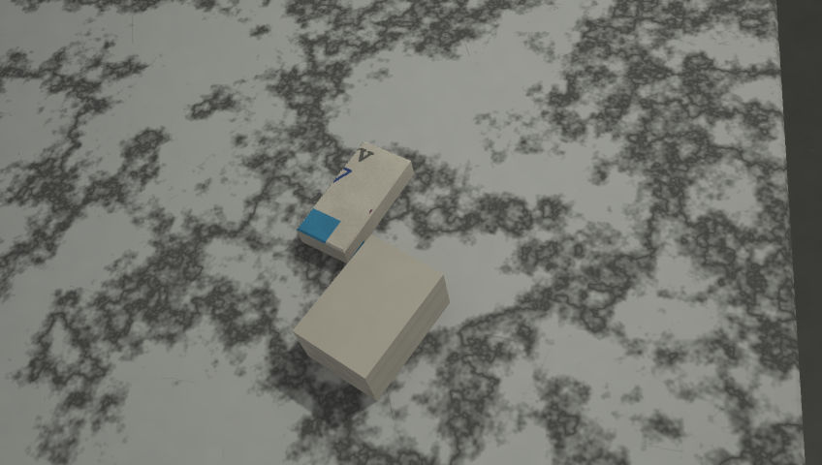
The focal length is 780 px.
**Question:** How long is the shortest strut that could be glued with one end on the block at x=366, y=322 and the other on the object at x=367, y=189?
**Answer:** 1 cm.

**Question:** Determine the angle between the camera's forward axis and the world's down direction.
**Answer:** 33 deg.

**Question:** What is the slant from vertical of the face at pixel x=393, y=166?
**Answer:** 90 deg.

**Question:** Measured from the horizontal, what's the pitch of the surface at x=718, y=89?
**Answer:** 0 deg.

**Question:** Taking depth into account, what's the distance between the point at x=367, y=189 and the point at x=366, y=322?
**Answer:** 7 cm.

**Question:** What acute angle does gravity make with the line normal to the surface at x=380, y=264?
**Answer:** 0 deg.

